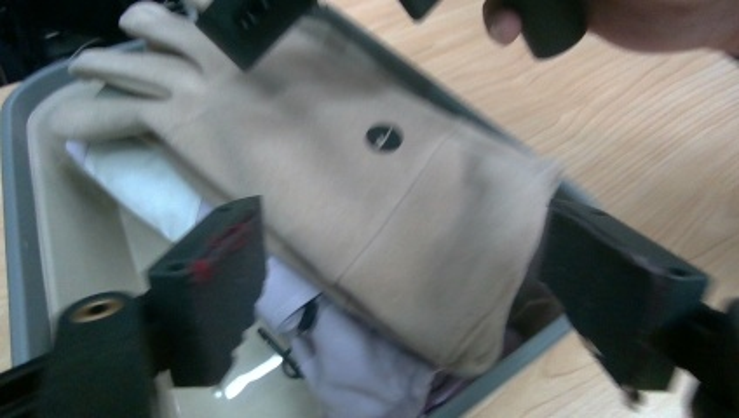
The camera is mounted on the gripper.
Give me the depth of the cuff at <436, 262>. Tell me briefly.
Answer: Estimated at 13.0 cm.
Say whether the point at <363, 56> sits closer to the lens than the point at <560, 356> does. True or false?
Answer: false
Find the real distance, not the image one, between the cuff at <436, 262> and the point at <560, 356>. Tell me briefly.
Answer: I'd say 11.2 cm.
